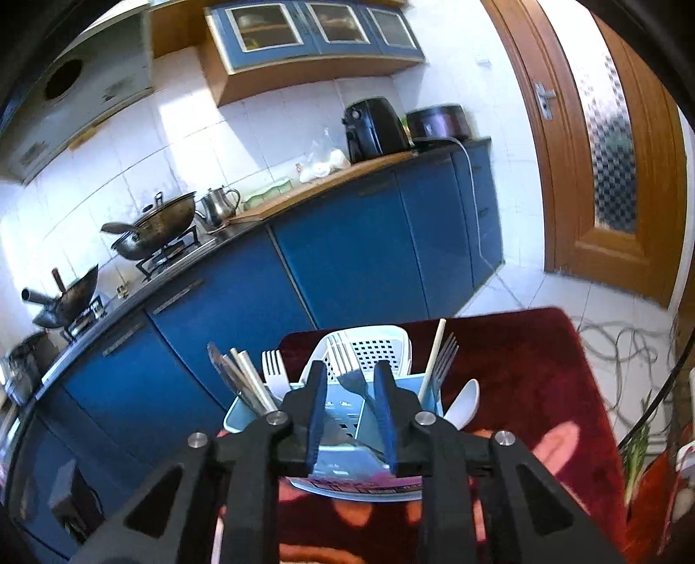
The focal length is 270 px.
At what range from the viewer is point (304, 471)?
2.57 inches

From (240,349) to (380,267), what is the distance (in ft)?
1.699

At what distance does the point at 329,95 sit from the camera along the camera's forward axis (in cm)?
108.2

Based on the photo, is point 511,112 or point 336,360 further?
point 511,112

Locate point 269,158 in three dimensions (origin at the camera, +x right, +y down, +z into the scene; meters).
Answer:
(-0.354, -0.644, 1.040)

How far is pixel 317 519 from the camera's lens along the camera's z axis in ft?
0.727

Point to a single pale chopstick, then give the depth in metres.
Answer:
(435,352), 0.181 metres

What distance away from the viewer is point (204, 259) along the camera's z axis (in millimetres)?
562

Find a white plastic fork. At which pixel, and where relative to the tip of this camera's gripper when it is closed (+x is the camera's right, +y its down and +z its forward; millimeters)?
(275, 369), offset (-70, 28, 110)

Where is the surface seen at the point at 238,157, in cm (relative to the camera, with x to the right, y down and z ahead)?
(-47.5, -62.0, 96.2)

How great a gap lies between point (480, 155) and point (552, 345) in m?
1.191

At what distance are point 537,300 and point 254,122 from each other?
1.616 metres

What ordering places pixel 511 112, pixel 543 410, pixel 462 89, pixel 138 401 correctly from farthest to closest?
pixel 462 89 > pixel 511 112 > pixel 138 401 > pixel 543 410

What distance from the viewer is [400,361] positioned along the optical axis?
0.319m

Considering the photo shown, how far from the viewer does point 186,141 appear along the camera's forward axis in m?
0.806

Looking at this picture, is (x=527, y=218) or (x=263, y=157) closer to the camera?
(x=263, y=157)

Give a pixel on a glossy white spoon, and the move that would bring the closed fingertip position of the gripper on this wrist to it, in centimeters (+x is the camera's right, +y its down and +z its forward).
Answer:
(465, 401), offset (7.9, 3.3, 3.1)

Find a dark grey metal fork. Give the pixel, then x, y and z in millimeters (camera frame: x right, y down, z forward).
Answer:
(350, 378), at (2, 64, 215)

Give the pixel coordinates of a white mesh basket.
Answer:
(378,347)

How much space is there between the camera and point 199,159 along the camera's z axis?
0.866 meters

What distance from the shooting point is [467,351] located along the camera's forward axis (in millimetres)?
370

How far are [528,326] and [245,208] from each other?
1.030 meters
